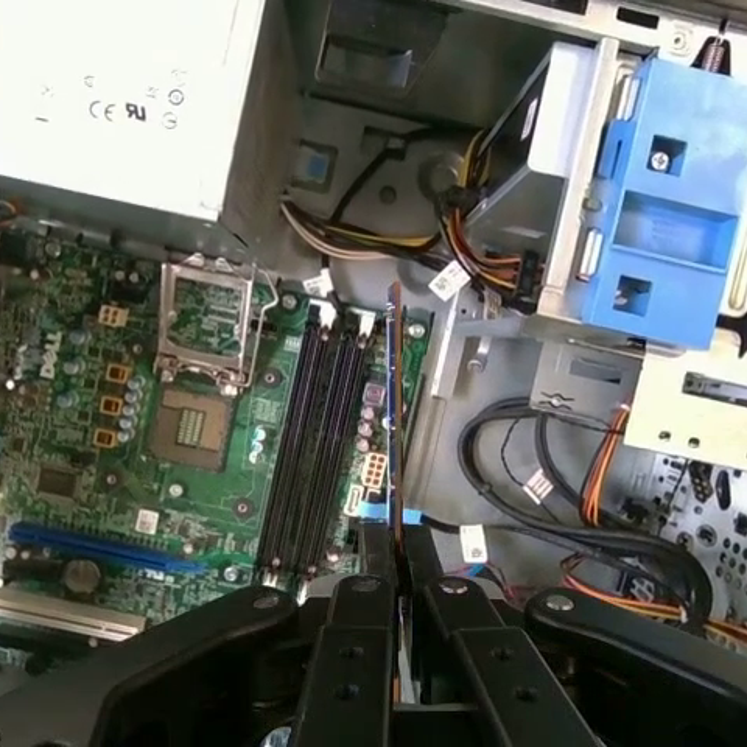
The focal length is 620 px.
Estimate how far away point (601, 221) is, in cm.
19.2
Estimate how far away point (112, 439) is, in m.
0.337
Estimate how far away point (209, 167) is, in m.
0.193
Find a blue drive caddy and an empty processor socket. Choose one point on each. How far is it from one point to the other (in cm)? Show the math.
Blue drive caddy: pixel (679, 201), depth: about 18.6 cm
Empty processor socket: pixel (207, 408), depth: about 33.9 cm
Gap across the image: about 19.2 cm
Depth gap = 33.9 - 18.6 = 15.3 cm
Straight-line distance = sqrt(gap across the image^2 + depth gap^2) = sqrt(19.2^2 + 15.3^2) = 24.6 cm
